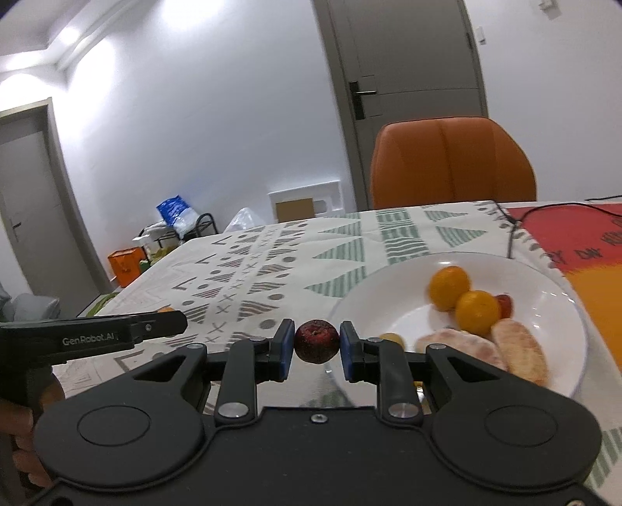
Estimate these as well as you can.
Tell me the distance between the camera and pixel (x=280, y=125). Use a full sentence.
Pixel (x=280, y=125) is at a depth of 1.62m.

Find the distance between pixel (x=173, y=222) and the camera. Use a full sentence.
The z-distance from the camera to pixel (x=173, y=222) is 1.81m.

From the camera's point of view, is the small red fruit at (x=504, y=304) or pixel (x=471, y=56) farther away? Use a full sentence.
Of pixel (x=471, y=56) and the small red fruit at (x=504, y=304), the more distant from the viewpoint is pixel (x=471, y=56).

Of pixel (x=380, y=85) and pixel (x=88, y=156), which is a longer way from the camera? Use a full sentence.
Between pixel (x=380, y=85) and pixel (x=88, y=156), the more distant from the lens is pixel (x=88, y=156).

Distance, the small red fruit at (x=504, y=304) to pixel (x=280, y=125)? Use a full sentence.
The small red fruit at (x=504, y=304) and pixel (x=280, y=125) sit about 1.69m from each other.

What's the depth of pixel (x=110, y=213) in this frame? Use a full sentence.
The camera sees pixel (x=110, y=213) at a depth of 2.14m.

